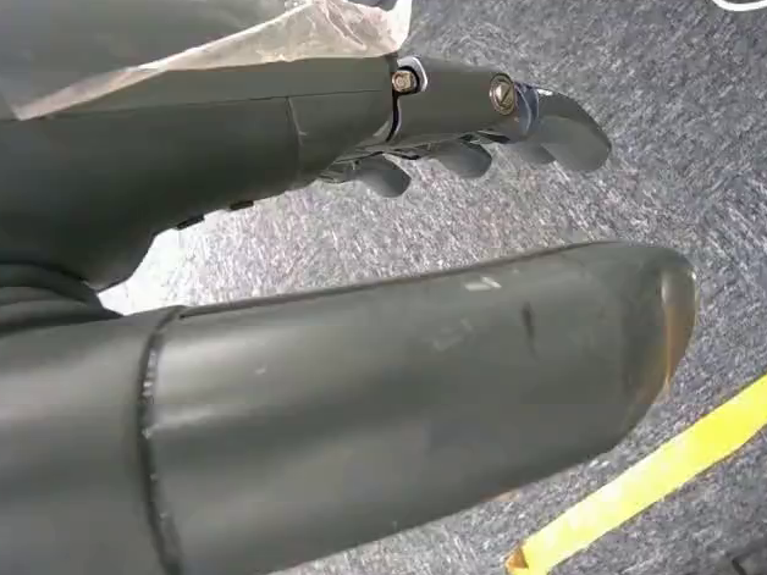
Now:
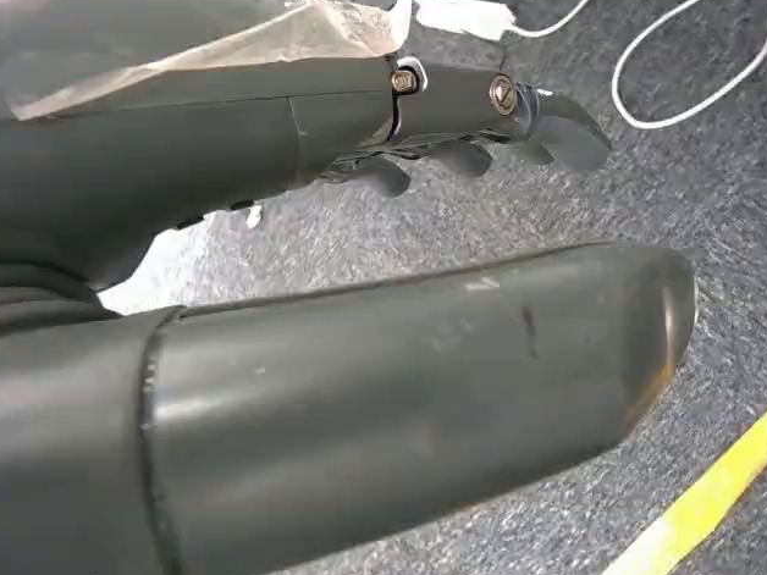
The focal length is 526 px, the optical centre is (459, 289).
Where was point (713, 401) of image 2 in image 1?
[761, 323]
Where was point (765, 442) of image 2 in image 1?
out of view
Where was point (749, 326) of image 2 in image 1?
out of view
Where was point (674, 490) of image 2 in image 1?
[705, 406]
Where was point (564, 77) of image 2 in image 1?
out of view
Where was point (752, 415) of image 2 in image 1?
out of view
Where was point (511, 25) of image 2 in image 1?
out of view
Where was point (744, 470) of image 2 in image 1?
out of view
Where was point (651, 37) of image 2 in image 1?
out of view
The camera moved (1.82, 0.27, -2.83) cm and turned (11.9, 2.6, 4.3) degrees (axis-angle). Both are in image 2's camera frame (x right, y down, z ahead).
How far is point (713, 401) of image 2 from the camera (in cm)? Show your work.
Same point in image 1: (761, 323)
Lens distortion: small
With the camera's turn undone = (761, 323) rotated by (-11.9, -2.6, -4.3) degrees = (744, 411)
Parallax in x = 744 - 713 = 31 px
Pixels from centre = 744 - 459 = 285 px
Depth = (focal length * move right - pixels from centre * move ahead) / parallax = (526 * 1.82 - 285 * (-2.83)) / 31 = (957.32 - (-806.55)) / 31 = 1763.87 / 31 = 56.9 cm
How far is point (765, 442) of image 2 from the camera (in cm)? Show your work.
Same point in image 1: out of view, so can't triangulate
Depth by eye ~ 52.3 cm
